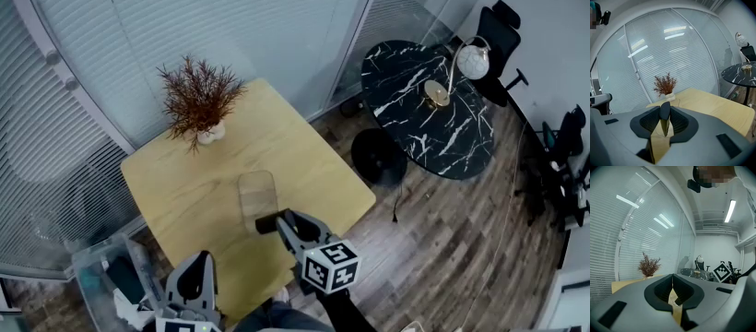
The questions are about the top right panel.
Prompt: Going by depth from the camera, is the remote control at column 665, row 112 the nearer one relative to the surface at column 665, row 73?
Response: Yes

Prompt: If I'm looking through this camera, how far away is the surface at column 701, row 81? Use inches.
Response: The depth is 26.1 in.

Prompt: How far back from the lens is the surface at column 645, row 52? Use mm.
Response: Roughly 510 mm.

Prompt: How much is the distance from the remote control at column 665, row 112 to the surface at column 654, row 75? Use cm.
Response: I get 53.9 cm.

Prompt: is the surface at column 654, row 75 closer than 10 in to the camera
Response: No

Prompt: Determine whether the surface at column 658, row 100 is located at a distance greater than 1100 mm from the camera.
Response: No

